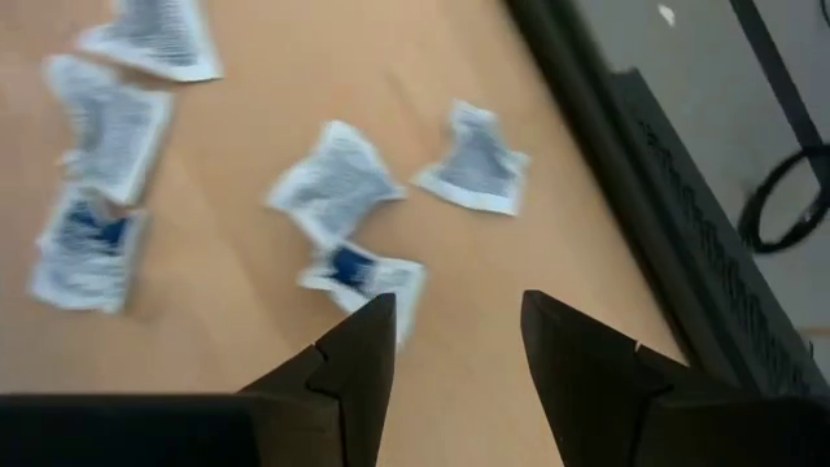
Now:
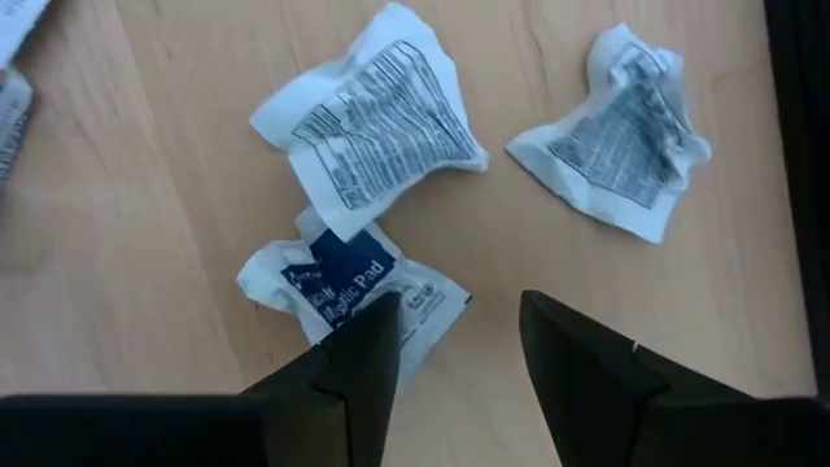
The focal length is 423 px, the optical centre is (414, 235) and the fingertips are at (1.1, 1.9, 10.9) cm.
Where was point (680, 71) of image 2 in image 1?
[495, 119]
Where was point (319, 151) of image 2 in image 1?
[308, 208]
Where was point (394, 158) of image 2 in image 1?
[351, 202]
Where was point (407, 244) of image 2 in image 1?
[377, 247]
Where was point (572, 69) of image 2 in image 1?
[438, 131]
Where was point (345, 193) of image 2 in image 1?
[330, 227]
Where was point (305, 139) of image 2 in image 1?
[298, 203]
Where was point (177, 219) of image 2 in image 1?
[236, 272]
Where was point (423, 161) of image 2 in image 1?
[367, 199]
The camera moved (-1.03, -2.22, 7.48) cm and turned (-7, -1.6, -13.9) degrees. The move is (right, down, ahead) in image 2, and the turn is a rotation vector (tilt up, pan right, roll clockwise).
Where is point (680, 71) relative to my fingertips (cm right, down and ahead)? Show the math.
Same point in image 1: (495, 119)
Lens distortion: small
Without the rotation = (495, 119) rotated by (7, 1.6, 13.9) degrees = (544, 87)
Shift in x = 544 - 680 = -136 px
Pixels from centre = 544 - 414 = 130 px
Depth = (focal length * move right - pixels from centre * move ahead) / shift = (423 * (-1.03) - 130 * 7.48) / (-136) = (-435.69 - 972.4) / (-136) = -1408.09 / (-136) = 10.4 cm
Right of the camera = (x - centre x) * depth / focal length = (680 - 414) * 10.4 / 423 = 6.5 cm
Down from the camera = (y - centre y) * depth / focal length = (71 - 235) * 10.4 / 423 = -4.0 cm
Offset = (right, down, depth) - fingertips = (6.5, -4.0, 10.4) - (1.1, 1.9, 10.9) = (5.4, -5.9, -0.5) cm
Would closing now pinch that exact spot? no
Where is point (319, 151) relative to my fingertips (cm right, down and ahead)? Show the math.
Same point in image 1: (308, 208)
Lens distortion: small
Without the rotation = (308, 208) rotated by (7, 1.6, 13.9) degrees = (334, 133)
Shift in y = 133 - 151 = -18 px
Pixels from centre = 133 - 235 = -102 px
Depth = (focal length * move down - pixels from centre * move ahead) / shift = (423 * (-2.22) - (-102) * 7.48) / (-18) = (-939.06 - (-762.96)) / (-18) = -176.1 / (-18) = 9.8 cm
Right of the camera = (x - centre x) * depth / focal length = (319 - 414) * 9.8 / 423 = -2.2 cm
Down from the camera = (y - centre y) * depth / focal length = (151 - 235) * 9.8 / 423 = -1.9 cm
Offset = (right, down, depth) - fingertips = (-2.2, -1.9, 9.8) - (1.1, 1.9, 10.9) = (-3.3, -3.8, -1.1) cm
Would closing now pinch that exact spot? no
